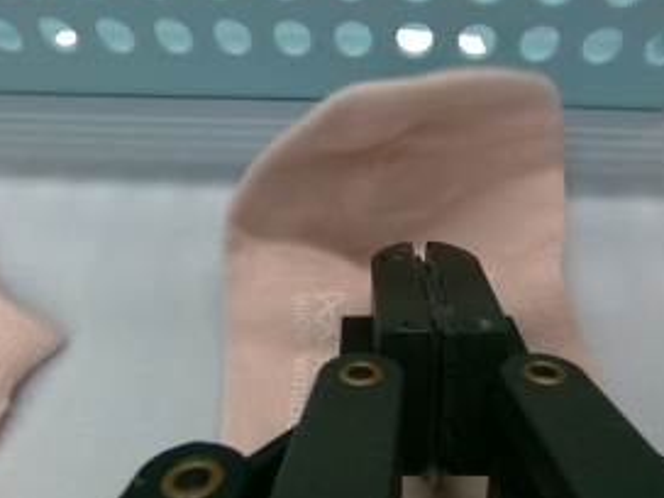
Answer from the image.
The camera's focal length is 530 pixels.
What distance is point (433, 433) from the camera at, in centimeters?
I'd estimate 7.2 cm.
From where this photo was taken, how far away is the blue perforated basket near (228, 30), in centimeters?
Roughly 13.2 cm.
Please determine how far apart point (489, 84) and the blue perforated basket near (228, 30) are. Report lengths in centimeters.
7.3 cm
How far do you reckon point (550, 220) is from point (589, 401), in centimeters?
Around 5.2 cm.
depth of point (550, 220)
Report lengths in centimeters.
Estimated at 10.2 cm.
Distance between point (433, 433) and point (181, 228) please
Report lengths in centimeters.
Around 8.4 cm.
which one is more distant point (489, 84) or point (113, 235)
Point (113, 235) is farther.
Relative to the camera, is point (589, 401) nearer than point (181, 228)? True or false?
True
